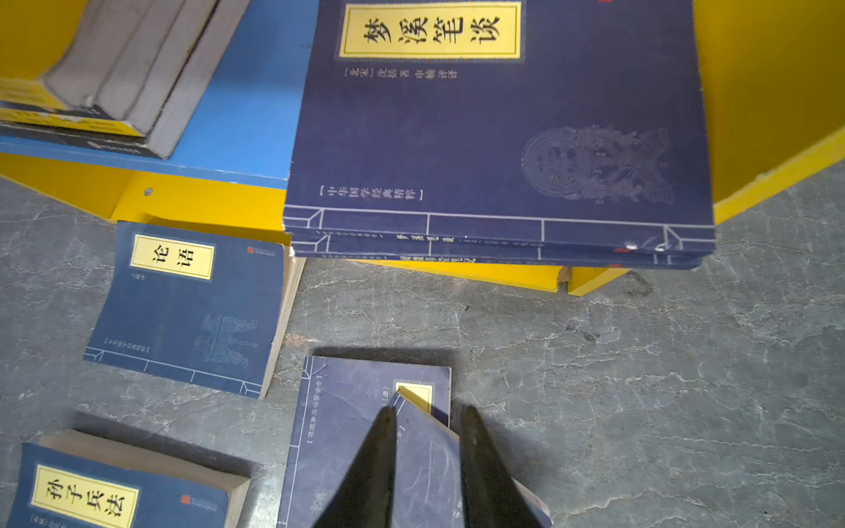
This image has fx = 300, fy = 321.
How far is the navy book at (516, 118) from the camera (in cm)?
13.4
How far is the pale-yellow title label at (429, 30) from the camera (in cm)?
14.9
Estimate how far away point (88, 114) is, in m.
0.146
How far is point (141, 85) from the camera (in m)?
0.154
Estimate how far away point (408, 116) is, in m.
0.137
